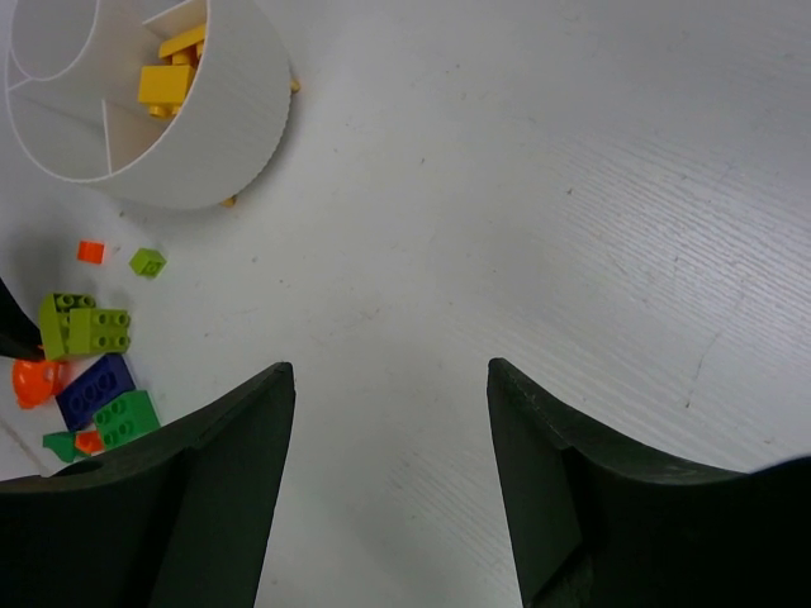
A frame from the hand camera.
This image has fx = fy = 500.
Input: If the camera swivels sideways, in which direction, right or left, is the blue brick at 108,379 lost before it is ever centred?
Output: right
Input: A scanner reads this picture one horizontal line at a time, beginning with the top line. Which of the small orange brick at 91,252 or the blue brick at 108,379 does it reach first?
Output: the small orange brick
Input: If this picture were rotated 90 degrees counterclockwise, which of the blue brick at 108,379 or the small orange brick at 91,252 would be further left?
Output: the small orange brick
